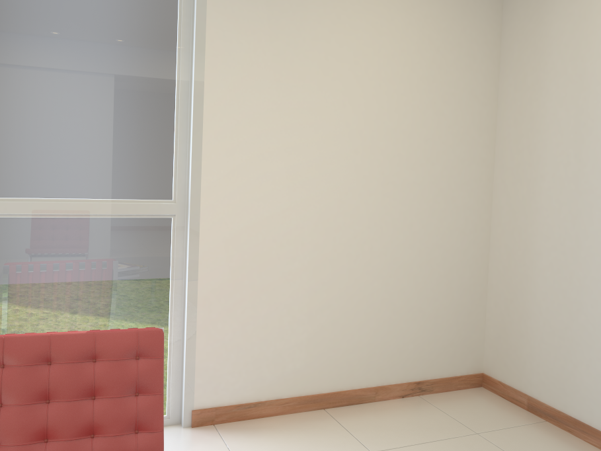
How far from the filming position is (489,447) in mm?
3275

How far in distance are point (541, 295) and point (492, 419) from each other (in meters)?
0.81

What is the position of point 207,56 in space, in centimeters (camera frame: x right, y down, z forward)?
(-51, -93, 317)

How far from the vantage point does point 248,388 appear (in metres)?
3.48

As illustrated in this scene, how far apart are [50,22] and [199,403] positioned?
2197mm

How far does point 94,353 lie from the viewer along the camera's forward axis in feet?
7.53

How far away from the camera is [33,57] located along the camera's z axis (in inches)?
114

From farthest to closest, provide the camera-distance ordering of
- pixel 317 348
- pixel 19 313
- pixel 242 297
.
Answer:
pixel 317 348 → pixel 242 297 → pixel 19 313

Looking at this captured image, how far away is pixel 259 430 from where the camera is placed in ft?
11.0

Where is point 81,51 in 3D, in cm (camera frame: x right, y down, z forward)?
(-113, -90, 297)

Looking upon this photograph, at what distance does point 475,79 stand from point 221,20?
5.81 feet

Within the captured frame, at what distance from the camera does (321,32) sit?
3418 mm

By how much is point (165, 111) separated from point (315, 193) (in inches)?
39.2

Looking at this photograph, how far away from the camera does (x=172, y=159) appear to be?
3217 mm

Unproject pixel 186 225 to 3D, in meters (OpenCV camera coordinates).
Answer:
(-0.64, 0.00, 3.28)

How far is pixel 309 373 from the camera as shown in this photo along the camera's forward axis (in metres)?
3.63

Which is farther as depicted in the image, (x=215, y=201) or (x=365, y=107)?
(x=365, y=107)

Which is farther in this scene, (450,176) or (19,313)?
(450,176)

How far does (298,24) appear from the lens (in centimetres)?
336

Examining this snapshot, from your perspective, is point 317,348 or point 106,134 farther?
point 317,348

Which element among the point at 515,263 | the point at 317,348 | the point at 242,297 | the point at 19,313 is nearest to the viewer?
the point at 19,313

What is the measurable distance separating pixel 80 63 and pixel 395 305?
237cm

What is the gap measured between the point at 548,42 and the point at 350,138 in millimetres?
1365
